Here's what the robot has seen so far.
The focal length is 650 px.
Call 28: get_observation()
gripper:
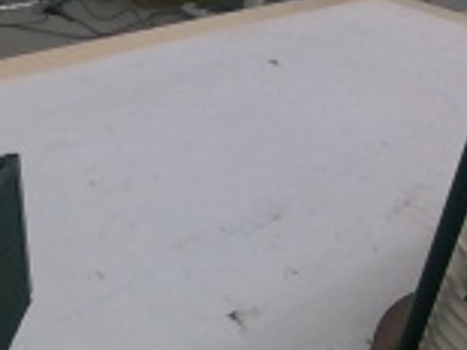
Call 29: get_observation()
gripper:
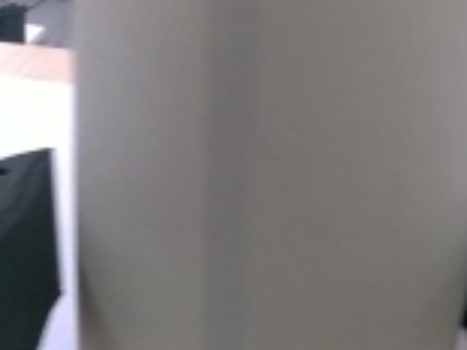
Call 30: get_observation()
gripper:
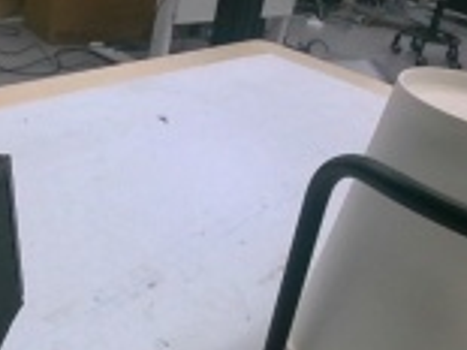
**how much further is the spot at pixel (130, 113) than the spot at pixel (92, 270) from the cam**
18.7 cm.

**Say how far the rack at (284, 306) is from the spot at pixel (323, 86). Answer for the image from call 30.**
49.7 cm.

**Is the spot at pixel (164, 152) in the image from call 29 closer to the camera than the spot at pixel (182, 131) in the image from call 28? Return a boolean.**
True

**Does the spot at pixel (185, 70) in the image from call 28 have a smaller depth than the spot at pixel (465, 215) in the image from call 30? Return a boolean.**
False

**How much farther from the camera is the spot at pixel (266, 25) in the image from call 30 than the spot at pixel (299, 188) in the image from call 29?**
290.8 cm.

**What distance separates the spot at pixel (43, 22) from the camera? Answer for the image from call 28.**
231.2 cm.

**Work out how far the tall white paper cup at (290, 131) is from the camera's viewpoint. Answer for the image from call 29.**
7.8 cm.

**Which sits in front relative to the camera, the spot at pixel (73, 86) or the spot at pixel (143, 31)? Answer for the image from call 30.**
The spot at pixel (73, 86).

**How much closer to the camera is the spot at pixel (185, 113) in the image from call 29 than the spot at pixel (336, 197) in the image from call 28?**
25.7 cm.

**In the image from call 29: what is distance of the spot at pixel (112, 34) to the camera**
8.3 cm.

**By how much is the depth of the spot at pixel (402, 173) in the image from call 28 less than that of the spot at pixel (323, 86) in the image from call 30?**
29.5 cm.

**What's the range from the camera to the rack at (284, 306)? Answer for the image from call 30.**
19.0 cm.

